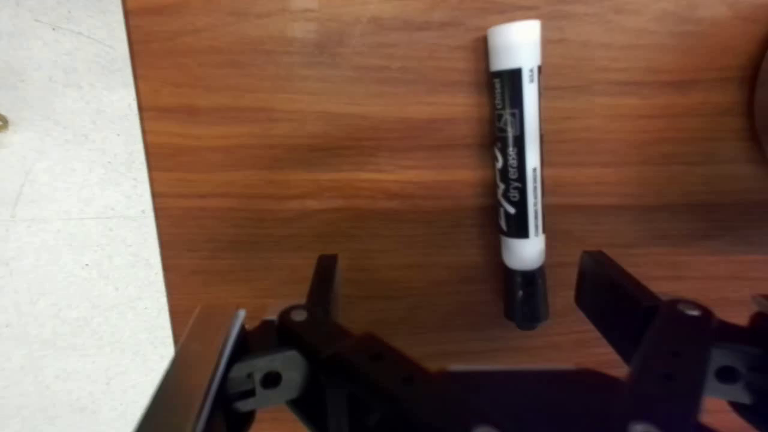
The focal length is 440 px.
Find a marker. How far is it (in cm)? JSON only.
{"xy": [519, 174], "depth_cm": 15.9}
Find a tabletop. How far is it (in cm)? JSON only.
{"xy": [360, 149], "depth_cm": 17.5}
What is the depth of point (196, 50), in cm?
16.7
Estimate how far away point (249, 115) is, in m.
0.173
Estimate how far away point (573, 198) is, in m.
0.179
